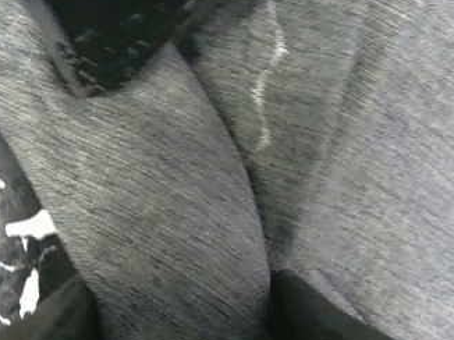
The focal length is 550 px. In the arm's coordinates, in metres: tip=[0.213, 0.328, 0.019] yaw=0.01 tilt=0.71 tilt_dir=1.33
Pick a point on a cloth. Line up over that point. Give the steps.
Cloth: pixel (392, 123)
Going straight down, the gripper lands at: (185, 280)
Error right in the image ≈ 0.062 m
Error up in the image ≈ 0.041 m
Image right, in the arm's axes = (cos(yaw), sin(yaw)) = (cos(0.01), sin(0.01)) = (1.000, 0.010)
Image up, in the arm's axes = (-sin(yaw), cos(yaw)) = (-0.010, 1.000)
Move = error right × image right + error up × image up = 0.062 × (1.000, 0.010) + 0.041 × (-0.010, 1.000) = (0.062, 0.042) m
Goal = tip + move = (0.213, 0.328) + (0.062, 0.042) = (0.275, 0.370) m
Length of the move = √(0.062² + 0.042²) = 0.075 m
Already lined up (within 0.02 m)? 0.075 ≥ 0.02, so no
